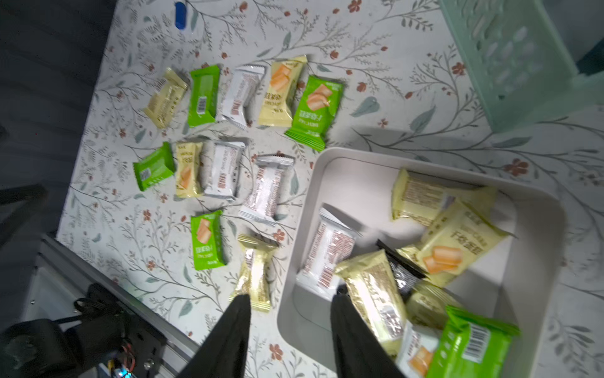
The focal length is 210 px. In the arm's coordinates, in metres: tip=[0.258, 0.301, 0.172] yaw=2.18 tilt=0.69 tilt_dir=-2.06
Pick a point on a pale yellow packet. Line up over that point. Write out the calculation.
Pale yellow packet: at (165, 98)
Where the gripper would land: (340, 253)
Offset right in the picture ≈ -0.279 m
Offset up in the picture ≈ 0.217 m
Picture right, in the arm's axes = (cos(yaw), sin(yaw)) = (cos(2.18), sin(2.18)) = (-0.572, 0.820)
Picture up, in the arm's axes = (-sin(yaw), cos(yaw)) = (-0.820, -0.572)
Move = offset right × picture right + offset up × picture up = -0.279 × (-0.572, 0.820) + 0.217 × (-0.820, -0.572) = (-0.018, -0.353) m
Goal = tip + move = (0.258, 0.301) + (-0.018, -0.353) = (0.240, -0.052) m
Length of the move = √((-0.018)² + (-0.353)²) = 0.353 m
Lined up already (within 0.02 m)? 0.353 ≥ 0.02, so no
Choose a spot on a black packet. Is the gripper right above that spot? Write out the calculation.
Black packet: at (400, 272)
Where the gripper would land: (340, 253)
Offset right in the picture ≈ 0.058 m
Offset up in the picture ≈ -0.013 m
Picture right, in the arm's axes = (cos(yaw), sin(yaw)) = (cos(2.18), sin(2.18)) = (-0.572, 0.820)
Picture up, in the arm's axes = (-sin(yaw), cos(yaw)) = (-0.820, -0.572)
Move = offset right × picture right + offset up × picture up = 0.058 × (-0.572, 0.820) + (-0.013) × (-0.820, -0.572) = (-0.023, 0.055) m
Goal = tip + move = (0.258, 0.301) + (-0.023, 0.055) = (0.235, 0.356) m
Length of the move = √((-0.023)² + 0.055²) = 0.060 m
Lined up (within 0.02 m)? 0.060 ≥ 0.02, so no
